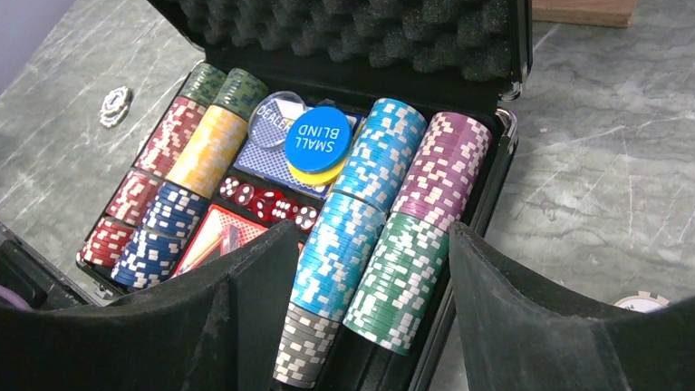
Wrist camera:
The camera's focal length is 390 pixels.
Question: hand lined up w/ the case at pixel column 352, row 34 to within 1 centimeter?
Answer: No

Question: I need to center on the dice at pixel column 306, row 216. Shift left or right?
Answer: Left

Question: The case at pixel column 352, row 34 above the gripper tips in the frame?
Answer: Yes

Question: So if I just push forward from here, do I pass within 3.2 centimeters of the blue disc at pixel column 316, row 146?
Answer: No

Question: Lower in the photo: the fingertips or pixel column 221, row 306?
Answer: Pixel column 221, row 306

